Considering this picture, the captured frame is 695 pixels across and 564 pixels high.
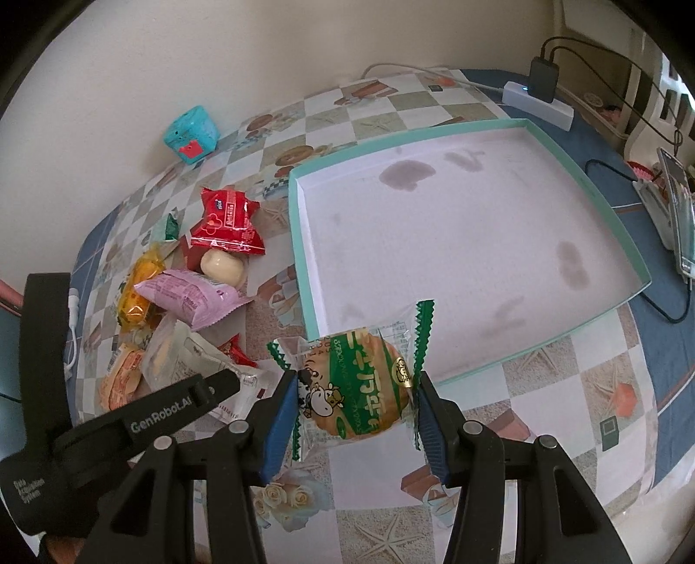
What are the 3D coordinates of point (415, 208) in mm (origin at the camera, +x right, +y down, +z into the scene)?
(57, -88, 227)

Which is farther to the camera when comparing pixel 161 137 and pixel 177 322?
pixel 161 137

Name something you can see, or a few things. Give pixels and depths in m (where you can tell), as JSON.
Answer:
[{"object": "white power strip", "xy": [538, 109]}, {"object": "worktop", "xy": [564, 377], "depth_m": 0.148}, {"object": "small teal box", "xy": [190, 134], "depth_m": 0.331}]

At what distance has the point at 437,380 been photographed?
0.567 feet

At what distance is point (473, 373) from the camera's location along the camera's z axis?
0.17 meters

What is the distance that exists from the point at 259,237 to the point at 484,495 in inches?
10.33

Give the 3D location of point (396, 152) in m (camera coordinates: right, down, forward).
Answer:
(0.047, -0.164, 0.249)

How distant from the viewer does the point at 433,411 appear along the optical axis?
0.271 feet

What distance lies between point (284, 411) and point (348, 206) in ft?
0.68

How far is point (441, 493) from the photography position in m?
0.14

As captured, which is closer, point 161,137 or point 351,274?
point 351,274

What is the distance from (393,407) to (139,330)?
0.34 metres

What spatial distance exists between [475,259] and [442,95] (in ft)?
1.01

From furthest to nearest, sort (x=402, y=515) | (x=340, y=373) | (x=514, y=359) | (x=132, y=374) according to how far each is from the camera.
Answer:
(x=132, y=374) → (x=514, y=359) → (x=402, y=515) → (x=340, y=373)

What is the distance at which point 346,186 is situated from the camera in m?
0.26

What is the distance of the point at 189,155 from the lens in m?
0.38

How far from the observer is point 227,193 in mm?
229

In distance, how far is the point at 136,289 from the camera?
0.20 metres
